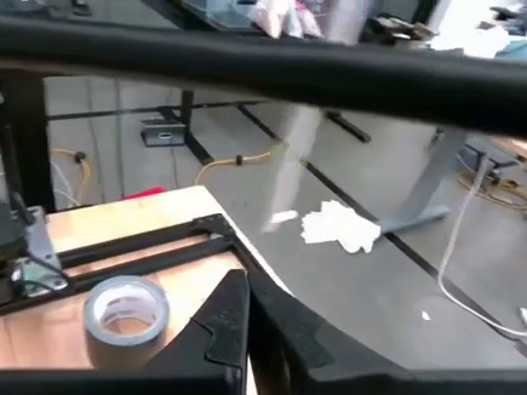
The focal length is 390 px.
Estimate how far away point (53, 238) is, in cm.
65.0
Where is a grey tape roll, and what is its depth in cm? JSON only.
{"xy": [125, 297], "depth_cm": 52.1}
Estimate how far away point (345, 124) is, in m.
3.169
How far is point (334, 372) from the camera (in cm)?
5.5
